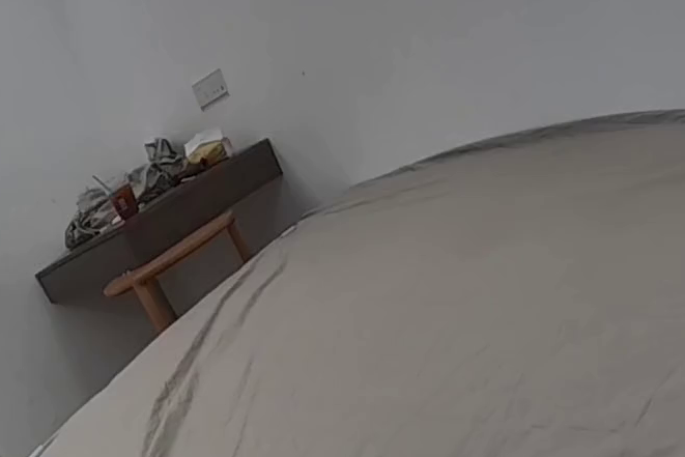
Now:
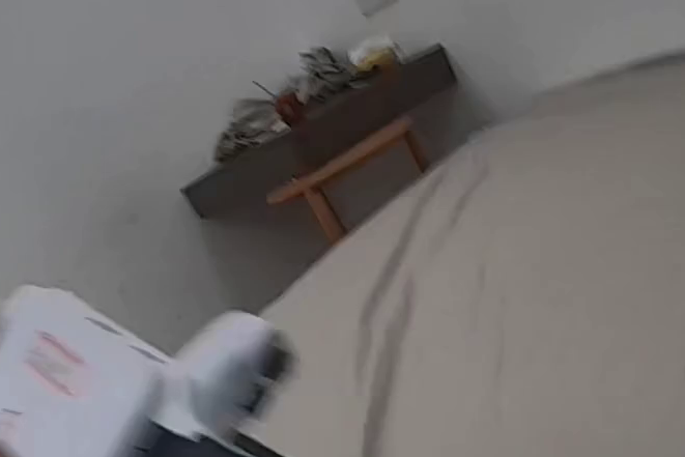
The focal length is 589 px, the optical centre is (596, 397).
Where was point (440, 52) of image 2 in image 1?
[267, 146]
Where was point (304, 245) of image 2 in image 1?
[139, 330]
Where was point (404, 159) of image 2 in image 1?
[227, 249]
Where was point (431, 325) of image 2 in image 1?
[201, 416]
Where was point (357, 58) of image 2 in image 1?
[190, 152]
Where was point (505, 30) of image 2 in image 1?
[322, 126]
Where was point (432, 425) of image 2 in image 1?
out of view
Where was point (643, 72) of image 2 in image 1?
[436, 166]
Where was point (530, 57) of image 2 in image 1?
[344, 152]
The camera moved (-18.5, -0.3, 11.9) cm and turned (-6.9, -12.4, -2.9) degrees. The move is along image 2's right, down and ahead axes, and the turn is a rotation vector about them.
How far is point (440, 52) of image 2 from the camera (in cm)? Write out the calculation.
Same point in image 1: (267, 146)
Lens distortion: too large to triangulate
Depth by eye: about 155.7 cm
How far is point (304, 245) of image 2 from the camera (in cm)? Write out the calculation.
Same point in image 1: (139, 330)
Lens distortion: too large to triangulate
Depth by eye: about 222.4 cm
